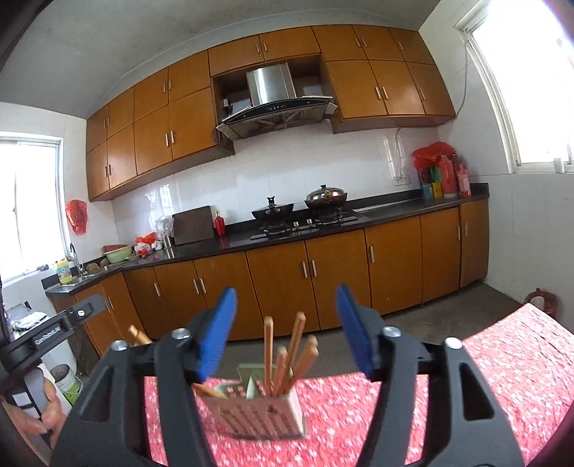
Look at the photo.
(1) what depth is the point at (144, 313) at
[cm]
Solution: 153.5 centimetres, roughly.
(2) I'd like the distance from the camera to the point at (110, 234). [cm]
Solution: Estimated at 192.8 centimetres.
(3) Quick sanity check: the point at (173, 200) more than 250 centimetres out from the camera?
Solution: No
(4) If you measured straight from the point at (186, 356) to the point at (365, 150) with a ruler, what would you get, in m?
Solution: 2.018 metres
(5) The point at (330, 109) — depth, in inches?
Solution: 57.7 inches.
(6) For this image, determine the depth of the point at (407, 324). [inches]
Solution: The point at (407, 324) sits about 51.2 inches away.
